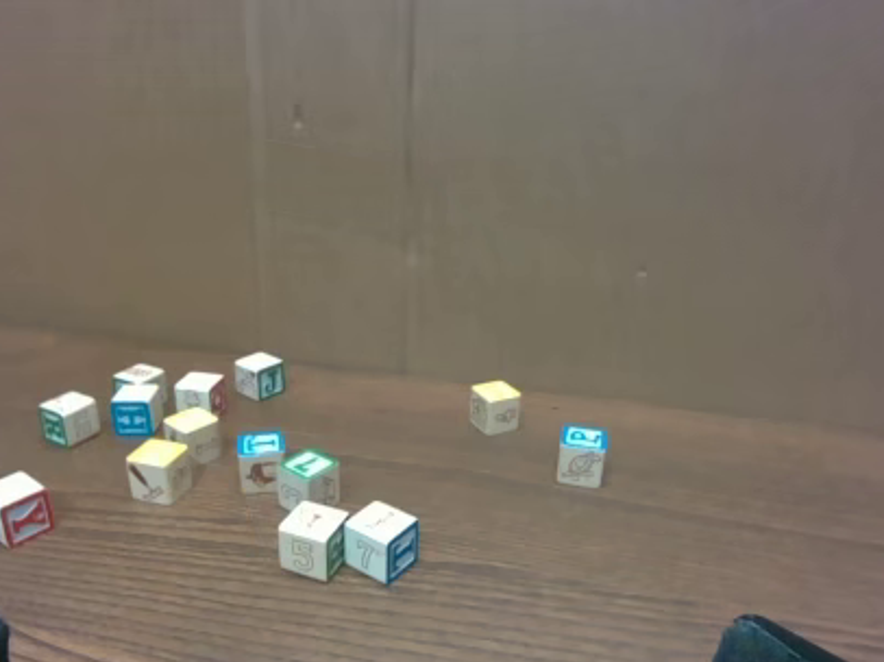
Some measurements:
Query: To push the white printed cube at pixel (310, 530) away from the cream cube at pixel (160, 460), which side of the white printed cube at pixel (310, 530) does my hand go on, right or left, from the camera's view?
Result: Left.
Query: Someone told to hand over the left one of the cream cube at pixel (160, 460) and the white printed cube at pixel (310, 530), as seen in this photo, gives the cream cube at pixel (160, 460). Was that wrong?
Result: No.
